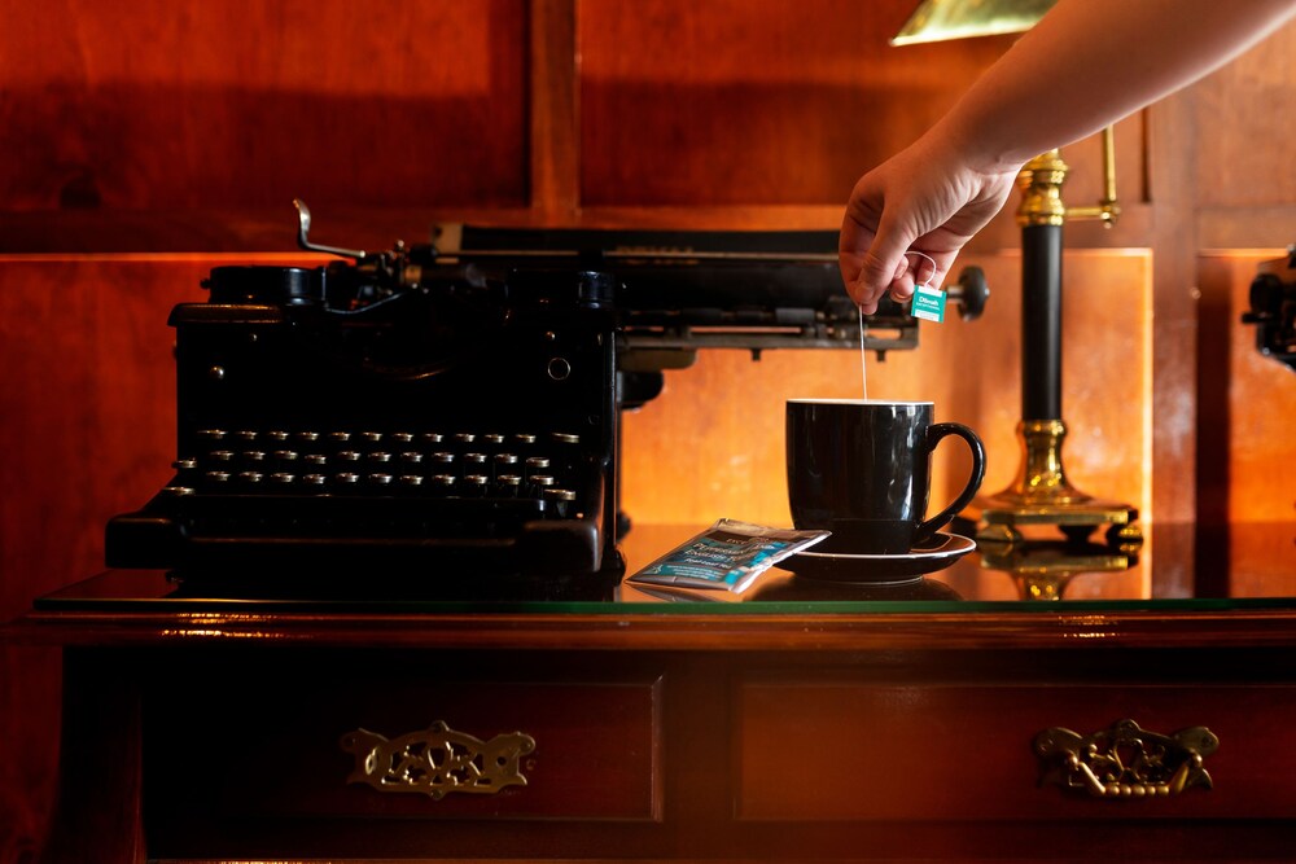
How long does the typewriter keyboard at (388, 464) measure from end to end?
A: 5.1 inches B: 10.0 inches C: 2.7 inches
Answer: B
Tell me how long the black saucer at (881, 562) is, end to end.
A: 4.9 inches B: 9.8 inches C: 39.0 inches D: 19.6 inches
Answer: A
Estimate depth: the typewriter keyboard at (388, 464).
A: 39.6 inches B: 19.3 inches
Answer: A
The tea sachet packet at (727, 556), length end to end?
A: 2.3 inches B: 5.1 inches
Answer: B
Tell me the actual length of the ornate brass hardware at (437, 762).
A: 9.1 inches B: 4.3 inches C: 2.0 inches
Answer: B
